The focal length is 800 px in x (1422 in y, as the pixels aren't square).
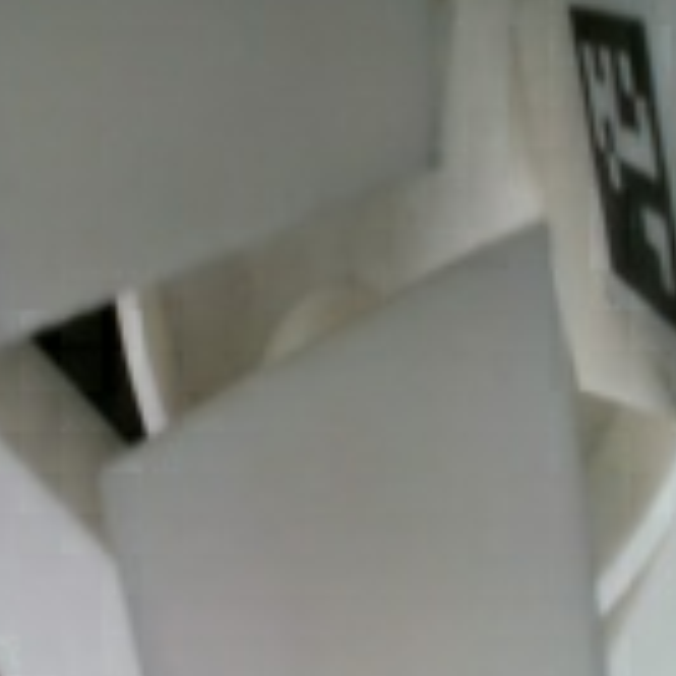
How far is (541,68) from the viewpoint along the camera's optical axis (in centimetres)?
12.8

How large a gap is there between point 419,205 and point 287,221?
89 millimetres

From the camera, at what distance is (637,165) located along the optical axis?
0.092 m

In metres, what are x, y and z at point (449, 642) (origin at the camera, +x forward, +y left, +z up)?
(0.064, -0.009, -0.014)

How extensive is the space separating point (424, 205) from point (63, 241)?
96 millimetres

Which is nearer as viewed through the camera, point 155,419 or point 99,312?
point 155,419

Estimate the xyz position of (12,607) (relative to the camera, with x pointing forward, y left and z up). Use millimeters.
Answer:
(126, 53, -25)

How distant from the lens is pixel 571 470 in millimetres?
64

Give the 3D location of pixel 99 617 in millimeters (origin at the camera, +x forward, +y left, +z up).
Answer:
(128, 39, -26)

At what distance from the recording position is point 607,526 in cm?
14.4

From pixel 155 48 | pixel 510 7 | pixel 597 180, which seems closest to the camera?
pixel 155 48

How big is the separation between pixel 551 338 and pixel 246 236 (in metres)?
0.023

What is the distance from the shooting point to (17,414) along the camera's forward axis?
130 millimetres

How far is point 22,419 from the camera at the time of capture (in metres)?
0.130

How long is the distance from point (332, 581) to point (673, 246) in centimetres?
4.5

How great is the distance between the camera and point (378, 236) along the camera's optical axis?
148 mm

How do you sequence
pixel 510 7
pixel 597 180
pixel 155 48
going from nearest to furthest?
1. pixel 155 48
2. pixel 597 180
3. pixel 510 7

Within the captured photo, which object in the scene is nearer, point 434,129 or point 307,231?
point 434,129

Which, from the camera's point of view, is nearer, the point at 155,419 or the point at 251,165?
the point at 251,165

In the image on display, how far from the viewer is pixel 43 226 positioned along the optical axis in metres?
0.059

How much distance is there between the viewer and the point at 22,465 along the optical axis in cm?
12.4
